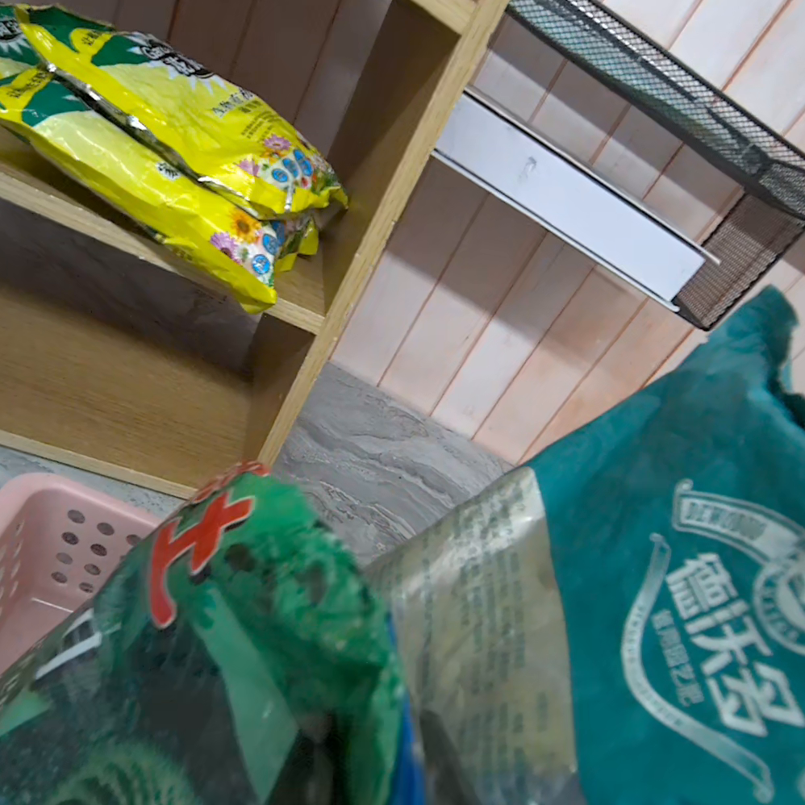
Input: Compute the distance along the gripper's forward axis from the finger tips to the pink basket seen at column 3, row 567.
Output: The pink basket seen at column 3, row 567 is 129mm ahead.
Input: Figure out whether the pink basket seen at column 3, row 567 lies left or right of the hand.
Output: Left, no doubt.
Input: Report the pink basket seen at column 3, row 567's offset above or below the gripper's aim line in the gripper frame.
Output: Move the gripper 76mm down.
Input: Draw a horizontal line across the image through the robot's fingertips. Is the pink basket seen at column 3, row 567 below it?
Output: No.
